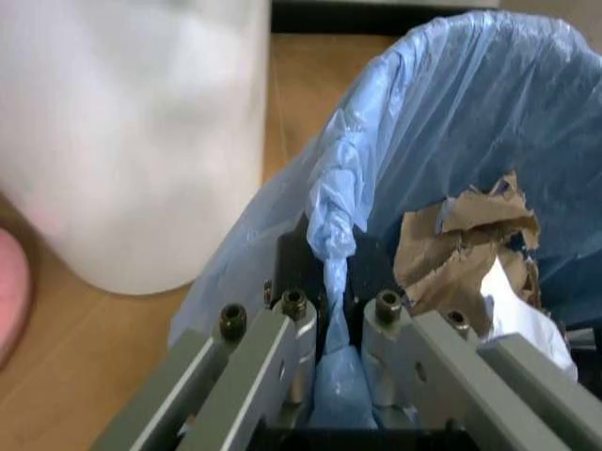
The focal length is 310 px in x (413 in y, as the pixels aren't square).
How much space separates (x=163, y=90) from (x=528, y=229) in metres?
0.295

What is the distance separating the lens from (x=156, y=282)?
0.428 metres

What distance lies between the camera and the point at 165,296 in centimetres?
45.2

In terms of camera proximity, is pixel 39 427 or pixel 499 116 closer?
pixel 499 116

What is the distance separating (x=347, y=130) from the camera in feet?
0.406

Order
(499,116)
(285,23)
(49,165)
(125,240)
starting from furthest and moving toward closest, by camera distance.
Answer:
(285,23) > (125,240) > (49,165) > (499,116)

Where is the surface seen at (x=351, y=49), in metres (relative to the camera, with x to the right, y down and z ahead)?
(0.133, -0.345, 0.782)

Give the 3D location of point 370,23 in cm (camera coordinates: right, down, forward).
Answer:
(18.5, -40.2, 79.7)

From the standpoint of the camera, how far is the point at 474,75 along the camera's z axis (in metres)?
0.164

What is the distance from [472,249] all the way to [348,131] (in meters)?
0.135

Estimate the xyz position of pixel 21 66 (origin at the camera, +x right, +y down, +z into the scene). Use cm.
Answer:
(-20.6, -9.0, 22.4)

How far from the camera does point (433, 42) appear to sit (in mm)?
146

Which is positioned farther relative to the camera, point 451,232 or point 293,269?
point 451,232

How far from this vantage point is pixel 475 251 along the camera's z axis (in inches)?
8.07

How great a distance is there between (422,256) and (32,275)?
53.3 cm

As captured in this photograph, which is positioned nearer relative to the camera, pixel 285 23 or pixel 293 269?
pixel 293 269

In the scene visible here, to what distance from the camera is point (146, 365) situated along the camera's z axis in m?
0.409

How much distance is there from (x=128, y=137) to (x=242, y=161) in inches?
5.76

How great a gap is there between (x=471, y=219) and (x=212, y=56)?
237 mm

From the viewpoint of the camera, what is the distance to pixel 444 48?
15.0 centimetres

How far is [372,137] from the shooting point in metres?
0.135

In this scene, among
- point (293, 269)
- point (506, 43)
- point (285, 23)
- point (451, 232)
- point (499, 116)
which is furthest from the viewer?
point (285, 23)

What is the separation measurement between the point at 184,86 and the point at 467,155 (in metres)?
0.234
